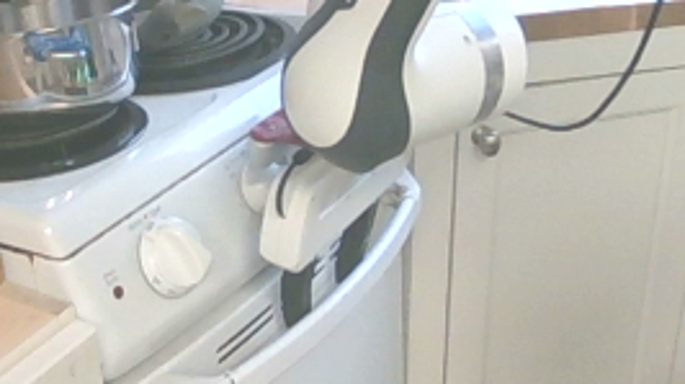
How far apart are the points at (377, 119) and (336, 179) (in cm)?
17.0
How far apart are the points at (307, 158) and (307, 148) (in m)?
0.009
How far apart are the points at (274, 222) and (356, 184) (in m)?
0.098
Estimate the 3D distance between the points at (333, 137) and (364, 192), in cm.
21.7
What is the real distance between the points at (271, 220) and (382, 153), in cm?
15.4
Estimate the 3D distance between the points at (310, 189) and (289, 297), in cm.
13.0
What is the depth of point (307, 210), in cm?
74.4
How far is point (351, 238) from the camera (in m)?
0.894
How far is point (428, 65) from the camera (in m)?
0.611
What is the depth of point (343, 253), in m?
0.905
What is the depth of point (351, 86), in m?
0.613
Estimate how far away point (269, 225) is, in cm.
75.4
